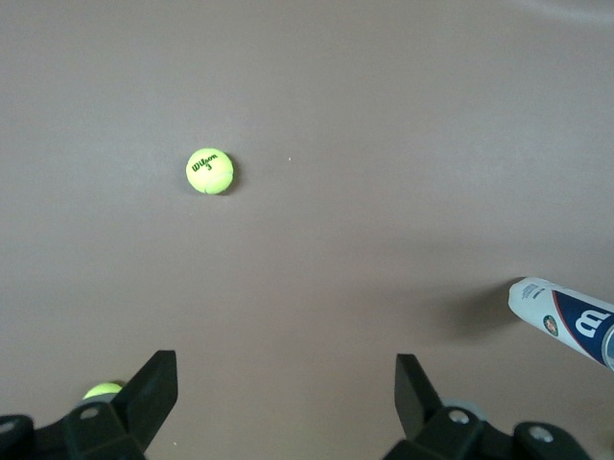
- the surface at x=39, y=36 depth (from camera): 57.0 cm
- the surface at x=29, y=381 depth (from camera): 63.0 cm
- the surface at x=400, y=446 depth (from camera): 8.7 cm
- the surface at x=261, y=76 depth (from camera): 58.3 cm
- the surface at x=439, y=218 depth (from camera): 61.3 cm
